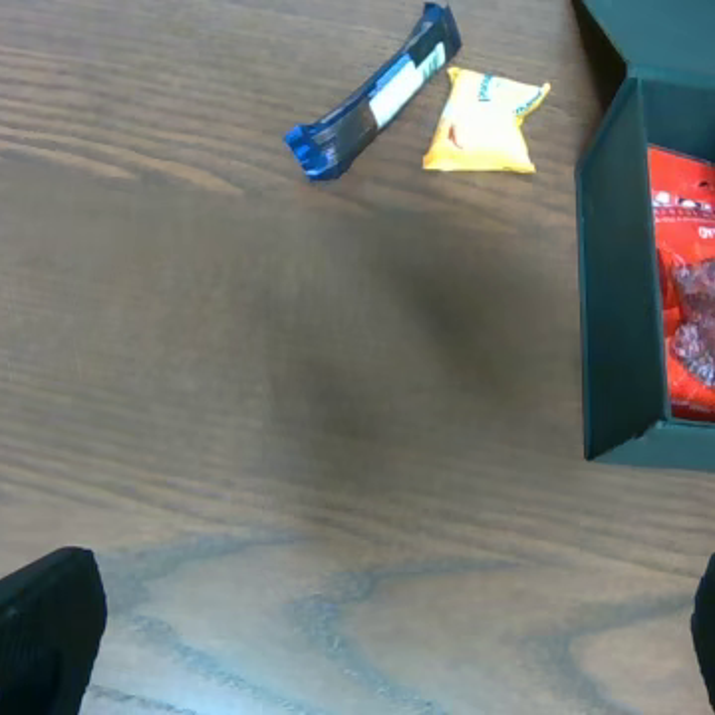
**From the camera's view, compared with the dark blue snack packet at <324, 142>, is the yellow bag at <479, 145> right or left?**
Right.

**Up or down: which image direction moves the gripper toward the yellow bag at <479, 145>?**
Up.

